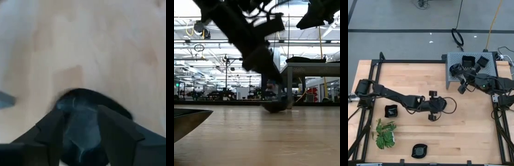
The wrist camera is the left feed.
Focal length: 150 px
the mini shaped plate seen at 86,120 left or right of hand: right
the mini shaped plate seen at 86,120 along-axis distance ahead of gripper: 4.0 centimetres
